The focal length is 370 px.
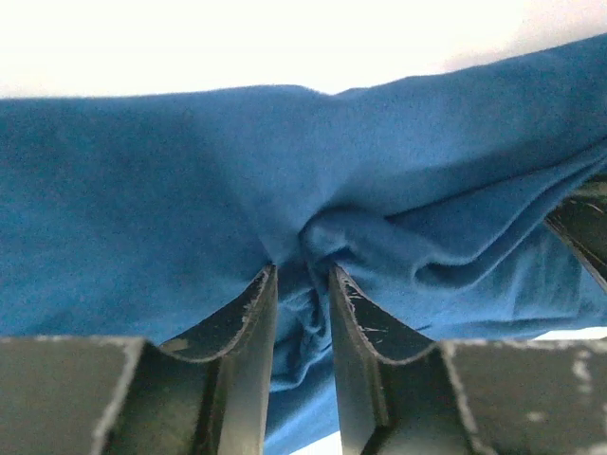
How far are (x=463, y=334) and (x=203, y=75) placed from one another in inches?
7.49

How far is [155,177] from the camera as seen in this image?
12.2 cm

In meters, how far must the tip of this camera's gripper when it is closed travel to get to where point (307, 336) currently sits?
0.038

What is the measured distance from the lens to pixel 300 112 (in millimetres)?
127

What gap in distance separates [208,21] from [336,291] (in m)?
0.092

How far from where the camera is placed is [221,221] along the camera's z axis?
0.441ft

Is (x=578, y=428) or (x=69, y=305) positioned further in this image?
(x=69, y=305)

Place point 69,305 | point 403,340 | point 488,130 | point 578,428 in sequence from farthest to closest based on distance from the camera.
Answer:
1. point 488,130
2. point 69,305
3. point 403,340
4. point 578,428

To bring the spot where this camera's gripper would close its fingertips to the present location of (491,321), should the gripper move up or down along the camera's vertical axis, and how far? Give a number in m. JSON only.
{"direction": "down", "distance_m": 0.038}

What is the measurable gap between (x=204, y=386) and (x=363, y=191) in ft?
0.361

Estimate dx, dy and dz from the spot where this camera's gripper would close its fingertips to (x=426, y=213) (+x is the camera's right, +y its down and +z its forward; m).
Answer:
(0.055, -0.023, 0.012)

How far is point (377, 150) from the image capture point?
0.138 meters

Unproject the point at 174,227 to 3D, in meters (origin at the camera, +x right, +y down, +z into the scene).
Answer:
(-0.046, 0.000, 0.130)

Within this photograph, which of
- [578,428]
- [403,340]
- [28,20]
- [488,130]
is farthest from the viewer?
[488,130]

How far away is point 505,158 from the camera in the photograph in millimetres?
161

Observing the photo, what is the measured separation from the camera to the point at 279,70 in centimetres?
12.6

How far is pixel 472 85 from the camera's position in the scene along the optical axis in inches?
5.63

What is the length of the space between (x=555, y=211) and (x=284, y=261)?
0.451ft

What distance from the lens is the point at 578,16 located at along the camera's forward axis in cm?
16.1

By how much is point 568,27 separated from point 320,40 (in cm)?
11.9

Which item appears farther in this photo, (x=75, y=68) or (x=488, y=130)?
(x=488, y=130)

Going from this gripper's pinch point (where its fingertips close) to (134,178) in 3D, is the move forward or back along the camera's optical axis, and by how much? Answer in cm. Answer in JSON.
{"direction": "back", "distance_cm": 3.0}

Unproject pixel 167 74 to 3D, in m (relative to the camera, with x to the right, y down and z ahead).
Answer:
(-0.043, -0.047, 0.114)

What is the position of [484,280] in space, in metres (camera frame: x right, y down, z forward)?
(0.091, 0.027, 0.185)

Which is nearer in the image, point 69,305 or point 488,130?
point 69,305

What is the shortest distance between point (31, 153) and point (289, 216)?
8.3 centimetres

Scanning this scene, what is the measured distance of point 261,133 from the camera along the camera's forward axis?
4.93 inches
